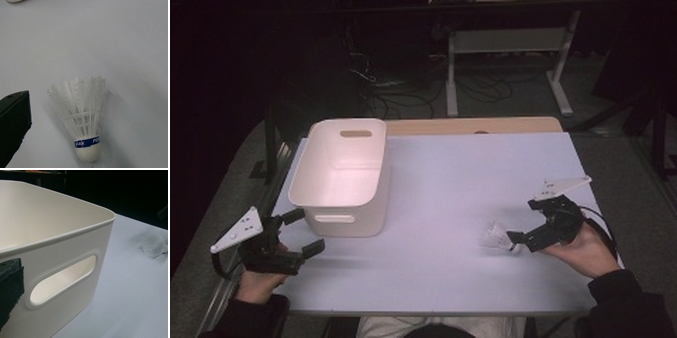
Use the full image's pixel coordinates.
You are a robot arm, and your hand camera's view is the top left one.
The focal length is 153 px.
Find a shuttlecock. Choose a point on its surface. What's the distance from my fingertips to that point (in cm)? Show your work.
Where the fingertips would meet: at (101, 92), depth ≈ 11.2 cm
Shuttlecock: at (83, 121), depth ≈ 14.4 cm
Ahead = object depth - fingertip depth = 14.4 - 11.2 = 3.2 cm
Right of the fingertips ≈ -1.4 cm
Down from the fingertips ≈ 2.9 cm
Total distance = sqrt(ahead^2 + right^2 + down^2) = sqrt(3.2^2 + (-1.4)^2 + 2.9^2) = 4.5 cm
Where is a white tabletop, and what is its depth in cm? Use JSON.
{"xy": [152, 52], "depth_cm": 21.7}
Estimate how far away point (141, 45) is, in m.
0.23
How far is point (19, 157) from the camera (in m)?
0.16
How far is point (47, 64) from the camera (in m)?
0.22
